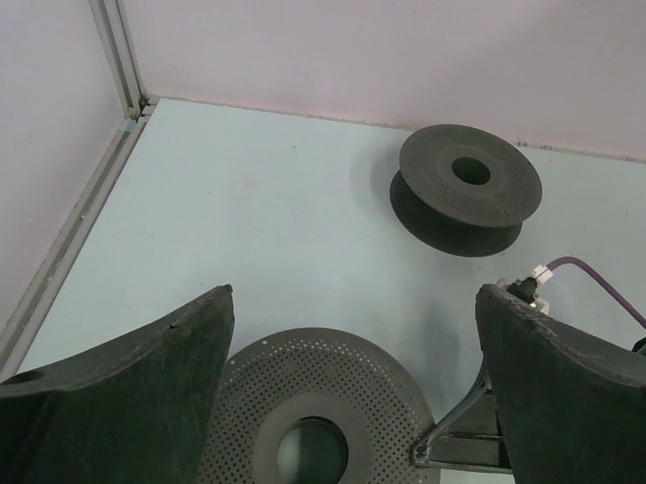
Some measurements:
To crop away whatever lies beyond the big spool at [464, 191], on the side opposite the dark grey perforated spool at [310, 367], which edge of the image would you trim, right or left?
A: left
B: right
B
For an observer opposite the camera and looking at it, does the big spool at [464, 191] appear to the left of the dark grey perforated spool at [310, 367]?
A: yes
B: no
A
